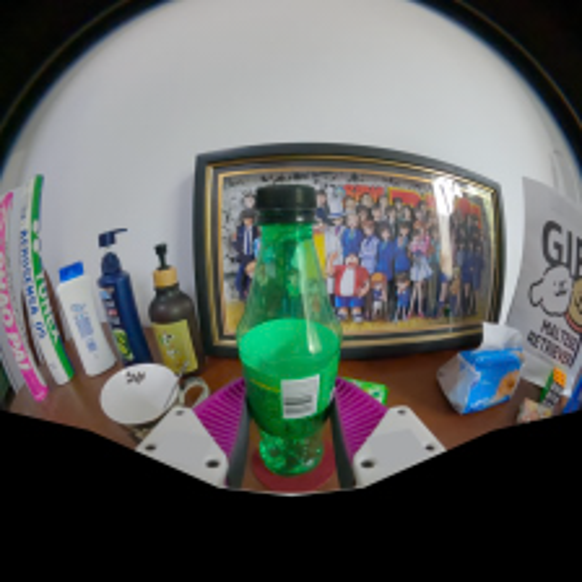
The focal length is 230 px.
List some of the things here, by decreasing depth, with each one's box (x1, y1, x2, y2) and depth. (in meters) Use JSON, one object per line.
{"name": "framed group picture", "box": [192, 143, 504, 359], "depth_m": 0.338}
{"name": "brown pump bottle", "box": [148, 244, 205, 377], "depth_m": 0.287}
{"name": "green packet", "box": [343, 377, 390, 405], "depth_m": 0.263}
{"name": "dark blue pump bottle", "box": [99, 229, 153, 366], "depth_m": 0.263}
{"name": "white cup", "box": [101, 364, 210, 442], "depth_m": 0.190}
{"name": "red round coaster", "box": [252, 442, 335, 494], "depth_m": 0.165}

